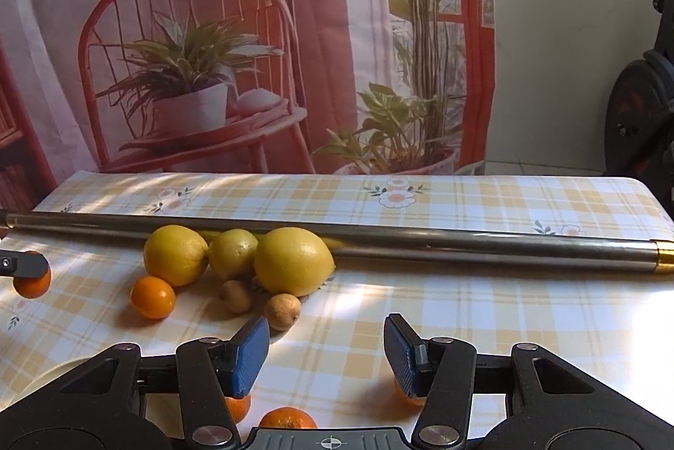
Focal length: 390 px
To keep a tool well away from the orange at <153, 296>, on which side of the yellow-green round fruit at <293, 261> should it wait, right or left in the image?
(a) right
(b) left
(a)

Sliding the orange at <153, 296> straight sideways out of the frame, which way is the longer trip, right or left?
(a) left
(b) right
(b)

